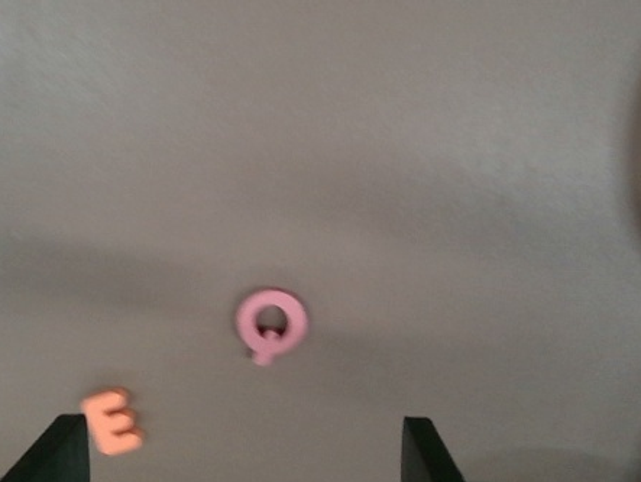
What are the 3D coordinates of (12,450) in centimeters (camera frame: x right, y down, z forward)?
(-16.0, 10.9, 27.9)

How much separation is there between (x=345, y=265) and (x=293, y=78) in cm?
9.3

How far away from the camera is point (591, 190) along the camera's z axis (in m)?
0.288

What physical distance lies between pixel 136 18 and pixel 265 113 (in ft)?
0.234

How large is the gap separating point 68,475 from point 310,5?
0.211m

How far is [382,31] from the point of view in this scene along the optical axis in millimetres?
259

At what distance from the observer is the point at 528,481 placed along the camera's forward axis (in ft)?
1.046

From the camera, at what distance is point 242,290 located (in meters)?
0.277

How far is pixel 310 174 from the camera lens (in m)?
0.269

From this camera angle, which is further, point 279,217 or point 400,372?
point 400,372

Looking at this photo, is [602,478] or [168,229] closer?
[168,229]

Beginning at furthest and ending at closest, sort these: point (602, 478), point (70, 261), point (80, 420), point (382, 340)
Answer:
1. point (602, 478)
2. point (382, 340)
3. point (70, 261)
4. point (80, 420)

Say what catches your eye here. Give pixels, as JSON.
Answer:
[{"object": "pink ring-shaped toy letter", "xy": [271, 319]}]

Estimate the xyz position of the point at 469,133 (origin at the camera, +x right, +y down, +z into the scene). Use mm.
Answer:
(71, -52, 274)

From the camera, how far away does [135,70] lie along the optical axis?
249 millimetres

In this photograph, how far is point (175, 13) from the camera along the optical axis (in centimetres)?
24.6

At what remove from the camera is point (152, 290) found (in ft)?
0.889

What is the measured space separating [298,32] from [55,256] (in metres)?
0.156
